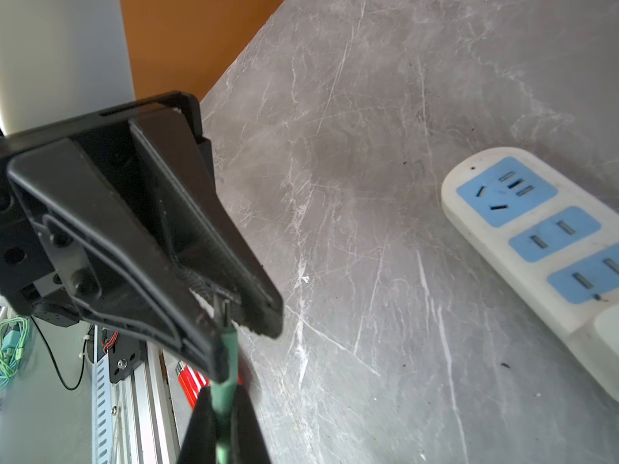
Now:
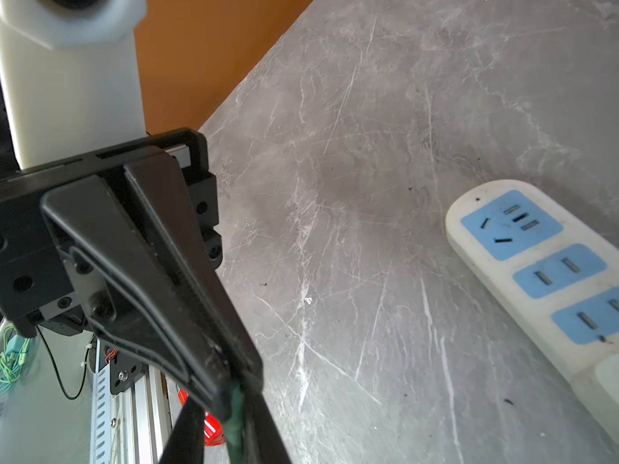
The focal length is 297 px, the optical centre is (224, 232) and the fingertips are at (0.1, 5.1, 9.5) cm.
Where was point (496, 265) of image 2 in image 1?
[492, 232]
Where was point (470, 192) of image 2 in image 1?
[466, 161]
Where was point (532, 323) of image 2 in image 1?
[527, 287]
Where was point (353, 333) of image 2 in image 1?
[351, 308]
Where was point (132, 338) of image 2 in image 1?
[119, 313]
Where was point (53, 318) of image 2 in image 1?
[49, 296]
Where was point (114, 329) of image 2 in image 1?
[100, 306]
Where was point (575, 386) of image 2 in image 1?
[571, 345]
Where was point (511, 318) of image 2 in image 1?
[506, 284]
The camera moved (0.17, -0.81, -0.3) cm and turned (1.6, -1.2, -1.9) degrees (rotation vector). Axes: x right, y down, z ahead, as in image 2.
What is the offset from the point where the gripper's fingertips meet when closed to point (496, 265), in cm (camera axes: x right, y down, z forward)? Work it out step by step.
Match in image 1: (492, 232)
Lens distortion: small, but non-square pixels can throw off triangulation
Depth ≈ 17.5 cm
Right of the camera ≈ 16.1 cm
Down from the camera ≈ 1.8 cm
From the fingertips = (right, down, depth) - fingertips = (16.1, 1.8, 17.5) - (0.1, 5.1, 9.5) = (16.0, -3.3, 8.0) cm
Between the fingers? no
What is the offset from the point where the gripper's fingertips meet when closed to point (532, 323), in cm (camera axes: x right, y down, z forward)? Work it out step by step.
Match in image 1: (527, 287)
Lens distortion: small, but non-square pixels can throw off triangulation
Depth ≈ 15.8 cm
Right of the camera ≈ 16.4 cm
Down from the camera ≈ 4.5 cm
From the fingertips = (right, down, depth) - fingertips = (16.4, 4.5, 15.8) - (0.1, 5.1, 9.5) = (16.3, -0.6, 6.3) cm
Between the fingers? no
